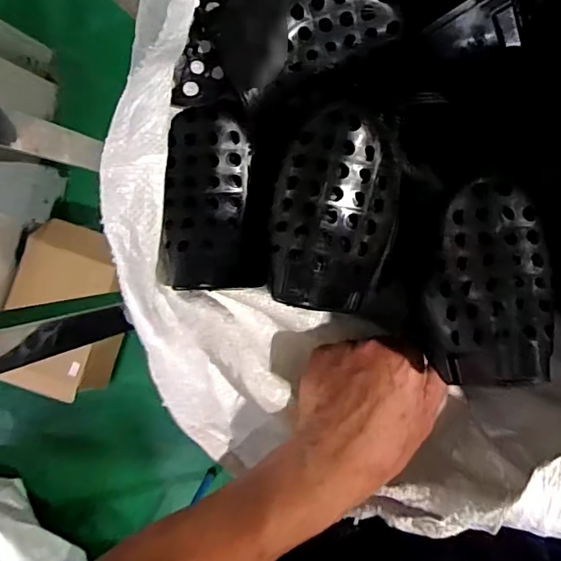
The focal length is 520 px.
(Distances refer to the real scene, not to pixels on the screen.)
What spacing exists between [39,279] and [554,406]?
4.833ft

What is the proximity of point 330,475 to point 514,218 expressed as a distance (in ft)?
0.640

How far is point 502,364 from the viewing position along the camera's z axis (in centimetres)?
28.9

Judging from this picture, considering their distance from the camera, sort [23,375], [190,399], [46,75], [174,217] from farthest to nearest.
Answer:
[46,75]
[23,375]
[190,399]
[174,217]

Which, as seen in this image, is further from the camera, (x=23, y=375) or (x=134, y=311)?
(x=23, y=375)

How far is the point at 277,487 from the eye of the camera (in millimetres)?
351

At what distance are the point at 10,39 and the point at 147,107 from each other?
1.357 metres

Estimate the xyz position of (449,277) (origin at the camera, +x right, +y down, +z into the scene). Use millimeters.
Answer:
(108, -3, 322)

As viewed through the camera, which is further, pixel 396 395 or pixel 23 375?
pixel 23 375

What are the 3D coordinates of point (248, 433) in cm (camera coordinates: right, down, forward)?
(-2.0, 10.7, 41.6)

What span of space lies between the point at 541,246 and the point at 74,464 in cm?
160.5

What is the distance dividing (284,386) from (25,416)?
4.497 ft

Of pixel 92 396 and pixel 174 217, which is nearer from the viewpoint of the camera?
pixel 174 217

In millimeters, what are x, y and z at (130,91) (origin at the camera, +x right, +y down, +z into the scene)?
(-83, -106, 281)

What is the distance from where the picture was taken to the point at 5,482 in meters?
1.443

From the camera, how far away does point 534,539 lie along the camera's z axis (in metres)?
0.470

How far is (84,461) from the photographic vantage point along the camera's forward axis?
64.82 inches

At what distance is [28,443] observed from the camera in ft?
5.244

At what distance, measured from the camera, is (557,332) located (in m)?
0.409

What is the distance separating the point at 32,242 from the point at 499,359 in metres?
1.458

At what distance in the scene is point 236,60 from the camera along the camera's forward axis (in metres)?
0.317

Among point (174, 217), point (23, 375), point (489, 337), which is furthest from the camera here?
point (23, 375)

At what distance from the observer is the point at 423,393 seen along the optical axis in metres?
0.371
